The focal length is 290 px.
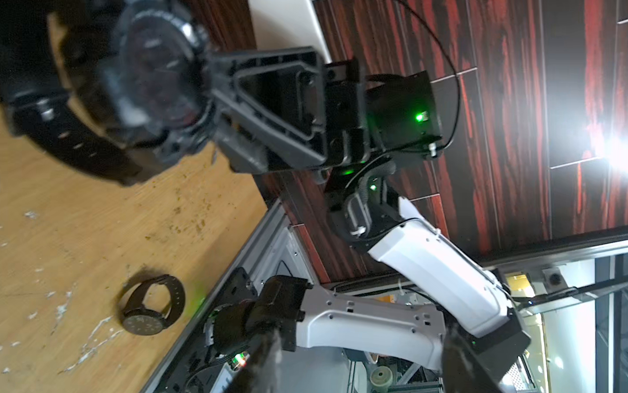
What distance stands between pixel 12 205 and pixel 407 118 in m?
0.354

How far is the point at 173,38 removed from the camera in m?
0.101

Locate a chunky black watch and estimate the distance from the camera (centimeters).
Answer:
(157, 79), 9.6 centimeters

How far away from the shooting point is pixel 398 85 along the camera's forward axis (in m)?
0.234

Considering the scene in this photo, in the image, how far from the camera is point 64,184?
34.1 cm

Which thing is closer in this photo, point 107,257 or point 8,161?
point 8,161

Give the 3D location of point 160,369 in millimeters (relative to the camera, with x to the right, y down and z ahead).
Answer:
(-179, 192, 395)

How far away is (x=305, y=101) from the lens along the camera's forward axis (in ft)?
0.541

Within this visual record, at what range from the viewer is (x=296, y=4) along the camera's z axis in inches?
7.00

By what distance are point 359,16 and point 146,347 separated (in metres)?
0.549

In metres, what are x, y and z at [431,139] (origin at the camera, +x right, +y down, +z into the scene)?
(0.100, -0.045, 0.235)

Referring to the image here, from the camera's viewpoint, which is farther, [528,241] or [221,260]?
[528,241]

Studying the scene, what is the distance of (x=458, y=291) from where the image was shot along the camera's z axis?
0.319m

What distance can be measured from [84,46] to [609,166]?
0.778 meters

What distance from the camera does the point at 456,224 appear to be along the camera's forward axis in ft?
2.133

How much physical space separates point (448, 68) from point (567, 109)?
0.775 ft

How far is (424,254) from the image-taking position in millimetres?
296

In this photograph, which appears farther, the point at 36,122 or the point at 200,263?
the point at 200,263
